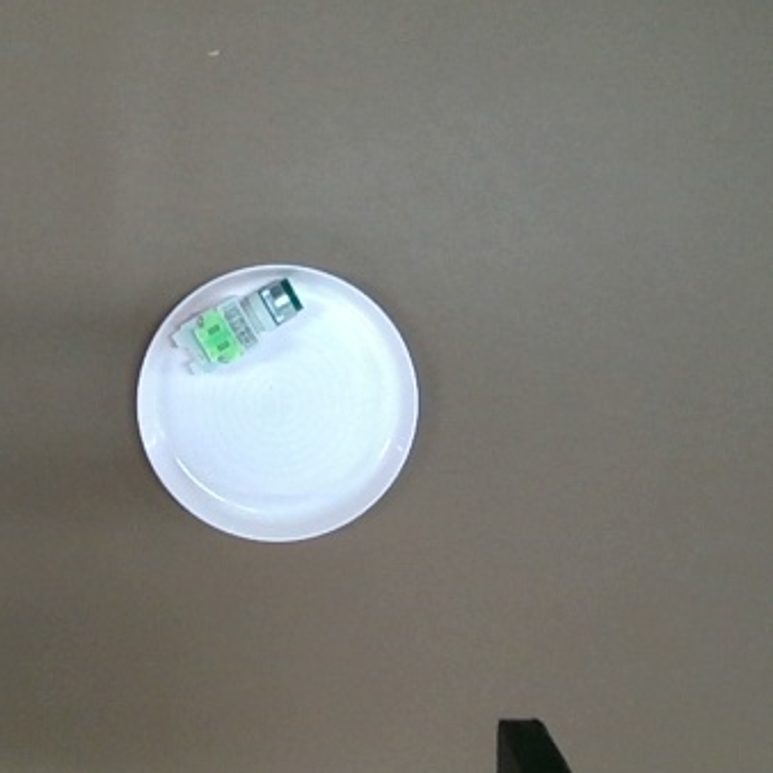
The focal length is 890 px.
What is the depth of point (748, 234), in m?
0.586
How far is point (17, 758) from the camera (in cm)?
64.2
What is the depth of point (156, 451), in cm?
58.9
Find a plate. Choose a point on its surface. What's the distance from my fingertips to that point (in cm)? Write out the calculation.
Where the fingertips would meet: pixel (237, 739), depth ≈ 16.4 cm
Plate: pixel (277, 447), depth ≈ 60.3 cm
Forward = object depth - fingertip depth = 60.3 - 16.4 = 43.9 cm
Right of the fingertips ≈ -0.1 cm
Down from the fingertips ≈ -4.0 cm
Straight-line distance = √(forward² + right² + down²) = √(43.9² + (-0.1)² + (-4.0)²) = 44.1 cm
